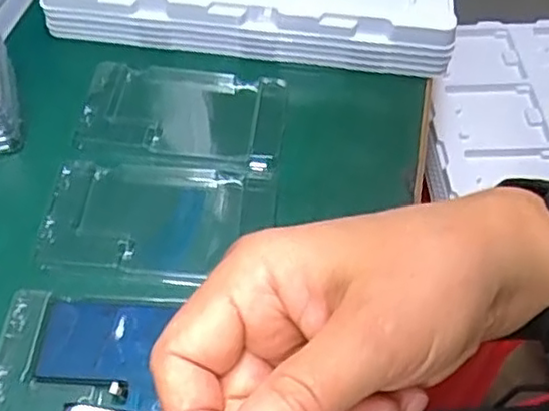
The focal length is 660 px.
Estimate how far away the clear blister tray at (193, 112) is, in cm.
42.5
